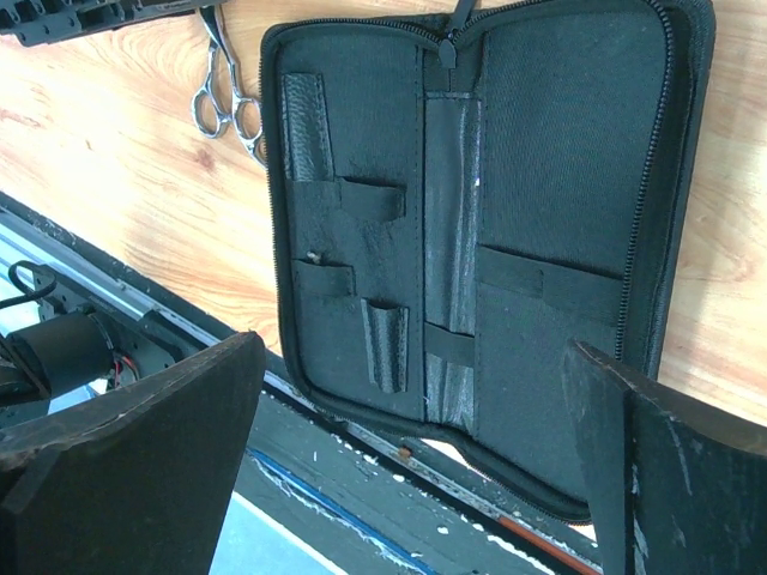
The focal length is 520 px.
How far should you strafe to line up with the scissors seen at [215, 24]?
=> For the scissors seen at [215, 24]: 11.8 cm left.
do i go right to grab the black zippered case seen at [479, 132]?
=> Yes.
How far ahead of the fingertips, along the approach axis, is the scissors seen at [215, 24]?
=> Something like 21.9 cm.
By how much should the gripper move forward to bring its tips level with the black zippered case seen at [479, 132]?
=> Around 11.5 cm forward.
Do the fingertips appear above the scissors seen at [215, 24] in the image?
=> No.
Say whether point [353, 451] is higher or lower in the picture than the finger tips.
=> Point [353, 451] is lower in the picture.
